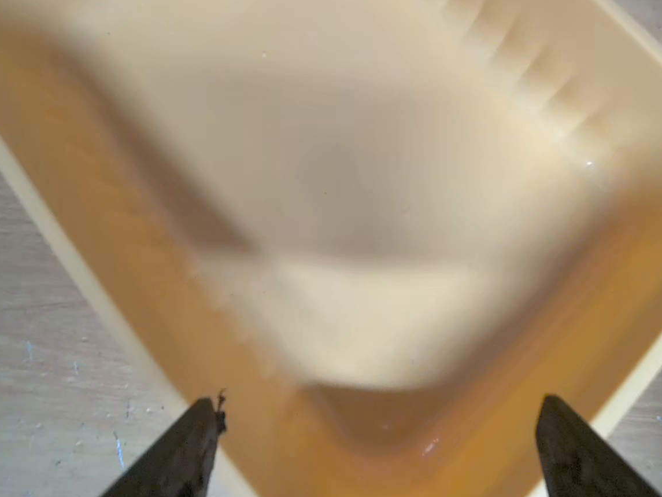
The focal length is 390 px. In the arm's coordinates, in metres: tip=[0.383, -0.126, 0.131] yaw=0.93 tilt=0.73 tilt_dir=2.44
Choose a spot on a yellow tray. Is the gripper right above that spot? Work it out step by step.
Yellow tray: pixel (280, 56)
Spot straight below the gripper: (358, 358)
Error right in the picture ≈ -0.049 m
Error up in the picture ≈ 0.164 m
Picture right, in the arm's axes = (cos(yaw), sin(yaw)) = (cos(0.93), sin(0.93)) = (0.598, 0.802)
Picture up, in the arm's axes = (-sin(yaw), cos(yaw)) = (-0.802, 0.598)
Move = error right × picture right + error up × picture up = -0.049 × (0.598, 0.802) + 0.164 × (-0.802, 0.598) = (-0.161, 0.059) m
New position = tip + move = (0.383, -0.126) + (-0.161, 0.059) = (0.222, -0.067) m
Length of the move = √((-0.161)² + 0.059²) = 0.171 m
Lined up (within 0.02 m)? 0.171 ≥ 0.02, so no
